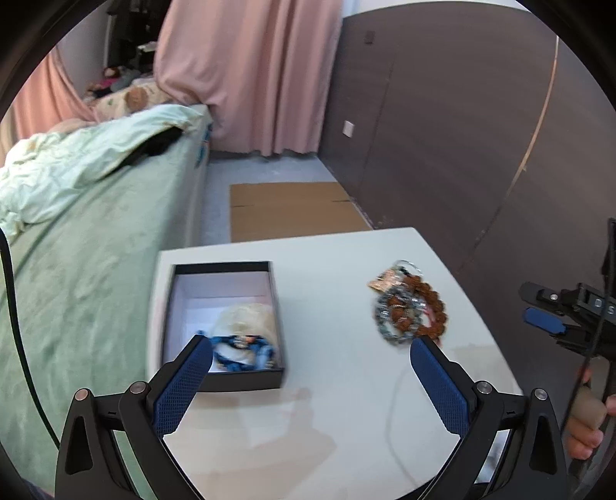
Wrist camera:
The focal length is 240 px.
### Out of the white table seen at 327,385 and the dark wall panel seen at 462,154, which one is the farther away?
The dark wall panel

### Which is farther away in this picture, pixel 289,79 or the black open box seen at 181,304?
Pixel 289,79

### what depth is pixel 360,335 at
Answer in mm.
259 mm

### Who's farther from the camera here, pixel 343,239 or pixel 207,242?
Pixel 207,242

### Compute the depth of pixel 440,171 in camera coordinates. Answer in mm.
689 mm

### Looking at this photo, what's the depth of pixel 183,115 in mm?
599 mm

